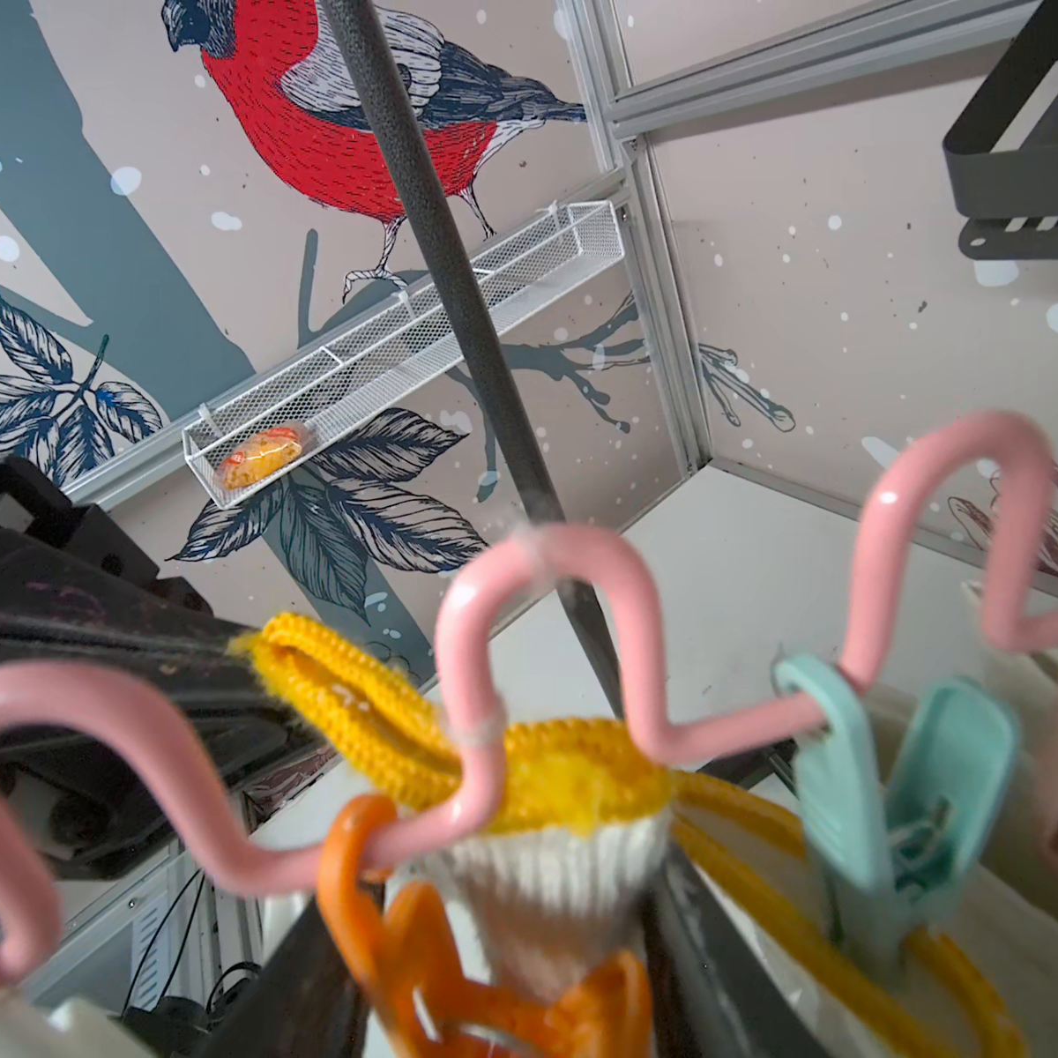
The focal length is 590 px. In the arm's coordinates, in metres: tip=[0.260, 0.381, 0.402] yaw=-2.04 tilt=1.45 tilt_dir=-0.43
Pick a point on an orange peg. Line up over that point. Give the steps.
Orange peg: at (425, 962)
Where the gripper would land: (508, 861)
Gap right in the picture ≈ -0.006 m
Gap up in the picture ≈ -0.017 m
Picture right, in the arm's axes = (cos(yaw), sin(yaw)) = (cos(-2.04), sin(-2.04)) = (-0.452, -0.892)
Picture up, in the arm's axes = (-sin(yaw), cos(yaw)) = (0.892, -0.452)
Move = gap right * picture right + gap up * picture up = -0.006 * (-0.452, -0.892) + (-0.017) * (0.892, -0.452) = (-0.012, 0.013) m
New position = tip + move = (0.260, 0.381) + (-0.012, 0.013) = (0.248, 0.394) m
Length of the move = sqrt((-0.012)^2 + 0.013^2) = 0.018 m
Lined up already (within 0.02 m)? 0.018 < 0.02, so yes
